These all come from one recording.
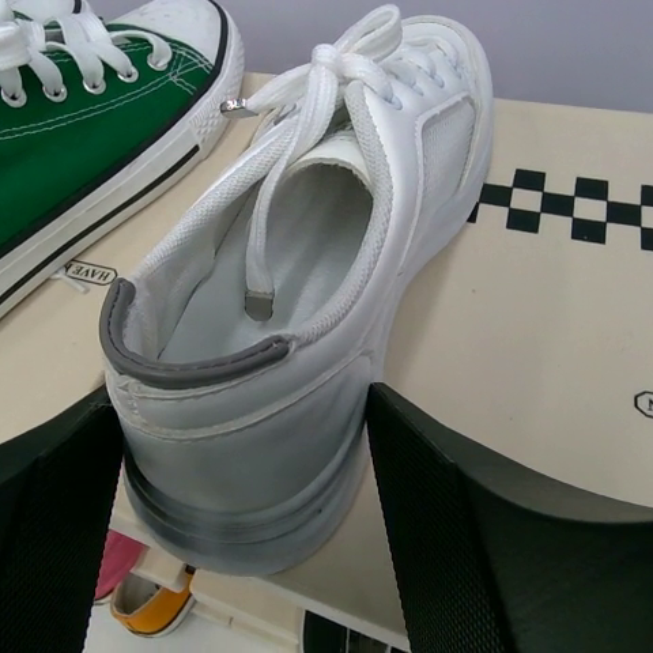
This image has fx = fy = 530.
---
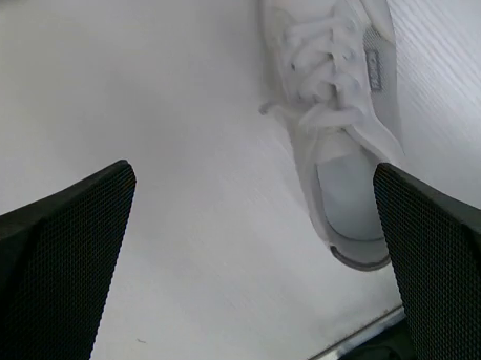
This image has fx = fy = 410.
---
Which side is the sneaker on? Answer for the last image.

right

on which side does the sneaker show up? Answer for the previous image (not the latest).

left

